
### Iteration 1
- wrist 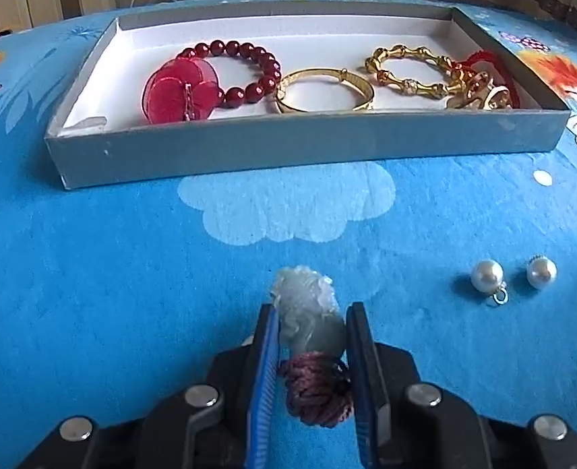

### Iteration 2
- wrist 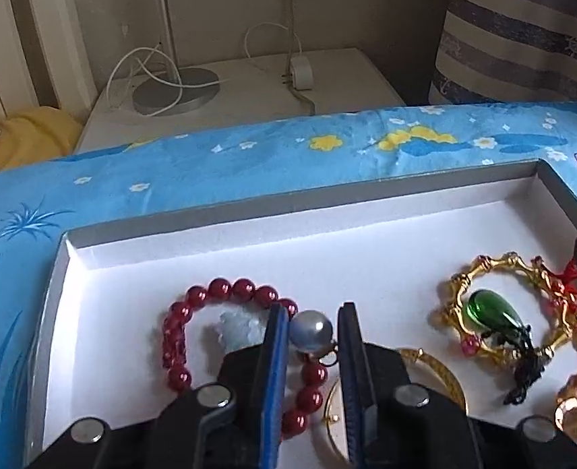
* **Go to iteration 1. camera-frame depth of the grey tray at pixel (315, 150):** 0.199 m
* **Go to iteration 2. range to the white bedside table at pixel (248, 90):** 0.648 m
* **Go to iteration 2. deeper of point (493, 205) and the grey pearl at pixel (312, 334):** Point (493, 205)
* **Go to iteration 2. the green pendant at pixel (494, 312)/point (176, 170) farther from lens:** Point (176, 170)
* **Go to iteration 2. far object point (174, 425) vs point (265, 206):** Point (265, 206)
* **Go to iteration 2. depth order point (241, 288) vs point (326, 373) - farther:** Point (241, 288)
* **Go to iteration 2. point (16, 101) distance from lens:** 0.669 m
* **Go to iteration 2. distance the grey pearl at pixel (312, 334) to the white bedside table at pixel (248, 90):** 0.596 m
